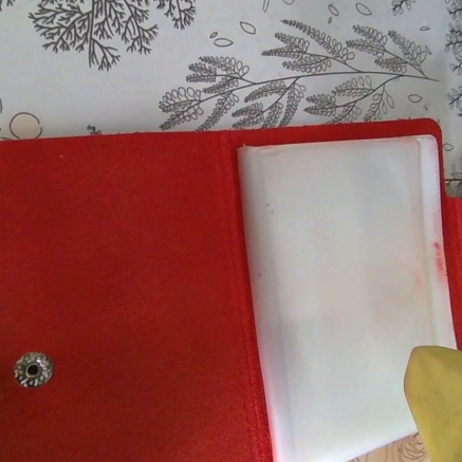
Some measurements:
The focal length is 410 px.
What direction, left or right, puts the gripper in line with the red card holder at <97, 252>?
left
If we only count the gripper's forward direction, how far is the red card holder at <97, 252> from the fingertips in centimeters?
2.0
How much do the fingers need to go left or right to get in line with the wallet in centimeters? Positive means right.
+0.8
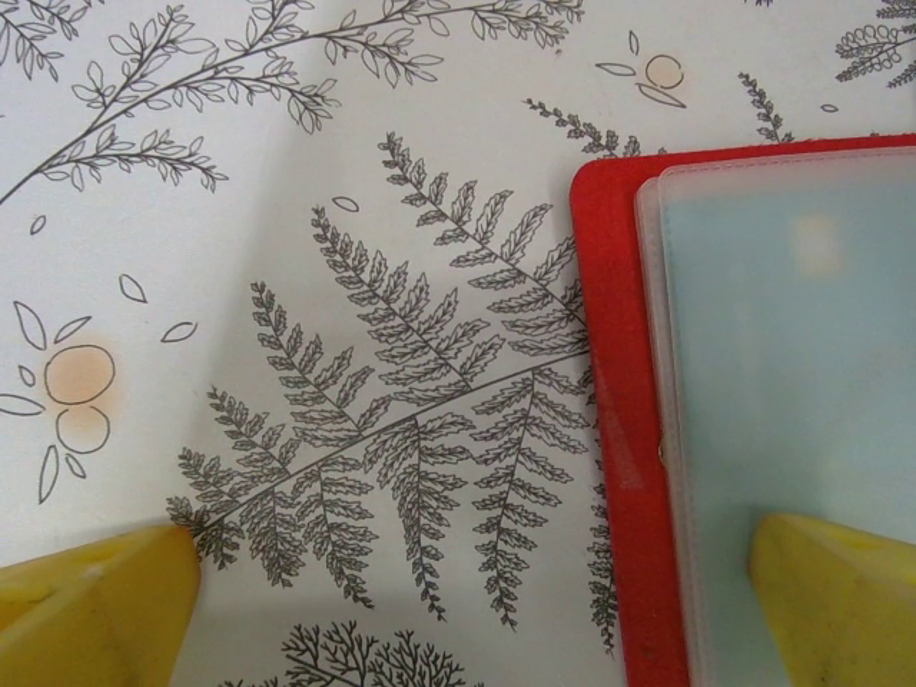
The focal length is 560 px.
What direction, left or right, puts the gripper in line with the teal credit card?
right
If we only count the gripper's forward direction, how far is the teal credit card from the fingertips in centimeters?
2.3
